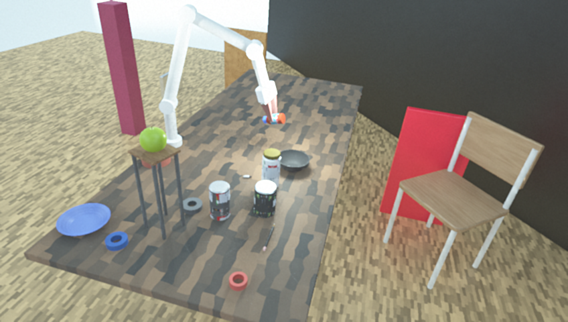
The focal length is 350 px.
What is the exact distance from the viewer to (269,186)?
1162 mm

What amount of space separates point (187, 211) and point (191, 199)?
5.6 cm

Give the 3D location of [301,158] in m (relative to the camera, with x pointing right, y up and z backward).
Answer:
(0.072, 0.010, -1.494)

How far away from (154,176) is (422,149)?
1738mm

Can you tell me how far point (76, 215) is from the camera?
1129 mm

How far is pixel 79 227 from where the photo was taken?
1093 millimetres

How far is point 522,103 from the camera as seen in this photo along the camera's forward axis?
7.826 ft

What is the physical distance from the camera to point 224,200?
112.6cm

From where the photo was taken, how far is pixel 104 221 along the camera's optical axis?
1105 millimetres

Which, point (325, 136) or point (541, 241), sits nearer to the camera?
point (325, 136)

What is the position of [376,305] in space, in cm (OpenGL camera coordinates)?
(48.9, -76.0, -185.5)

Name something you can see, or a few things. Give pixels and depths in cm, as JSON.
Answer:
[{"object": "bottle", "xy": [275, 119], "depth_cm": 147.2}, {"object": "can", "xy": [220, 200], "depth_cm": 111.6}, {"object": "bowl", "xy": [293, 160], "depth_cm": 150.1}]

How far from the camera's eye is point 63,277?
1865 mm

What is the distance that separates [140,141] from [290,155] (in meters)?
0.698

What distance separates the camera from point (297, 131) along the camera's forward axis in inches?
68.96

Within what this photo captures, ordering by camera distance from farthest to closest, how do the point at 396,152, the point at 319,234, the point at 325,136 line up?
1. the point at 396,152
2. the point at 325,136
3. the point at 319,234

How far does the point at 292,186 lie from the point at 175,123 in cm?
57.6

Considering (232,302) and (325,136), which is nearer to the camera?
(232,302)
